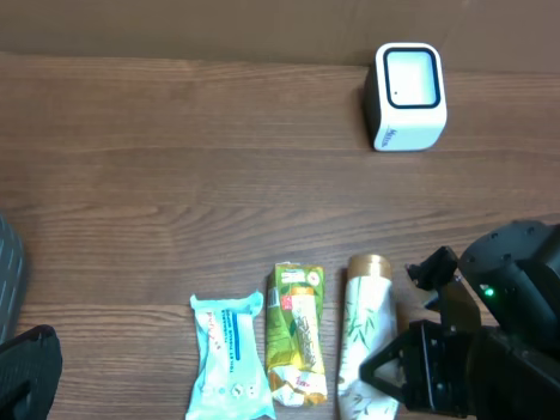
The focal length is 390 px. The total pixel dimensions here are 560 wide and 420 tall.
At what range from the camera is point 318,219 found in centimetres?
48.7

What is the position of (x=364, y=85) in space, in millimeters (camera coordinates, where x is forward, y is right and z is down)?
(596, 127, -188)

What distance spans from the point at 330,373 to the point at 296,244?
14.7 cm

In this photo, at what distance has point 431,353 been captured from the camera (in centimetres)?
30.0

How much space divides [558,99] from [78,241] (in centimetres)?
72.4

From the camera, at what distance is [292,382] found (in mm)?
366

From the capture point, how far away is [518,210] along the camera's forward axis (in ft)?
1.73

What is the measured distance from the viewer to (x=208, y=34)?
1.845 feet

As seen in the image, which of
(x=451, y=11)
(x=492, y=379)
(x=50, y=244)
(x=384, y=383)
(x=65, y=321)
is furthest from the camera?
(x=451, y=11)

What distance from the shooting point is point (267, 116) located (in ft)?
1.80

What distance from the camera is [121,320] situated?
1.334ft

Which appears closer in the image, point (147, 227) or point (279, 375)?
point (279, 375)

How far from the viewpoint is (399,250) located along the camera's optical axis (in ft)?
1.58

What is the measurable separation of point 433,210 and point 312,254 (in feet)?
0.57

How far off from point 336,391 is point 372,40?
48.0 cm

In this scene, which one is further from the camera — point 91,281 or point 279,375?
point 91,281

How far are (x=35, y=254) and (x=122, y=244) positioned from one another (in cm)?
9.8

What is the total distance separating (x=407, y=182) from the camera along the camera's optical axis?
52.7cm

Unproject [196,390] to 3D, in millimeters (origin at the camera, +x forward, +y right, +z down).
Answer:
(366, -80, 173)

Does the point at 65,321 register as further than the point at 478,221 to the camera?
No

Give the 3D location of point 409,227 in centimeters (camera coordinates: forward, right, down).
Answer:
(49.7, 16.2, 2.2)

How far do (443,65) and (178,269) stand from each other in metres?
0.51

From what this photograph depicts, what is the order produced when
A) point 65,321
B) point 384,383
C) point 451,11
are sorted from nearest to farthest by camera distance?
point 384,383 → point 65,321 → point 451,11
